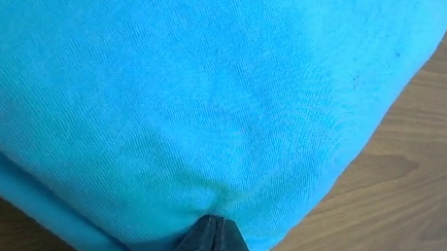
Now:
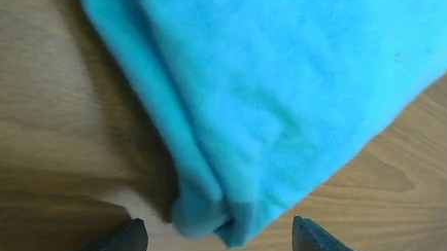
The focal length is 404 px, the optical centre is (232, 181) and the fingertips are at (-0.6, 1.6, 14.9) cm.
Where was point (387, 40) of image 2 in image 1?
[341, 66]
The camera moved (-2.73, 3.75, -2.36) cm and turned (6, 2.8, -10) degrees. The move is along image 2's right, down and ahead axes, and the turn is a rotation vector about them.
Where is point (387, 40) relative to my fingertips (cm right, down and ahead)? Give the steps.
In image 1: (341, 66)
Lens distortion: small
Without the rotation = (341, 66) rotated by (-6, -2.8, 10) degrees = (332, 130)
Parallax in y = 130 - 40 = 90 px
Pixels from centre = 130 - 181 = -51 px
Depth = (focal length * move down - pixels from centre * move ahead) / parallax = (404 * 3.75 - (-51) * (-2.36)) / 90 = (1515 - 120.36) / 90 = 1394.64 / 90 = 15.5 cm
Right of the camera = (x - centre x) * depth / focal length = (387 - 232) * 15.5 / 404 = 5.9 cm
Down from the camera = (y - centre y) * depth / focal length = (40 - 181) * 15.5 / 404 = -5.4 cm
From the fingertips = (right, down, depth) - fingertips = (5.9, -5.4, 15.5) - (-0.6, 1.6, 14.9) = (6.5, -7.0, 0.6) cm
If I closed now, would that point be between the fingertips? no
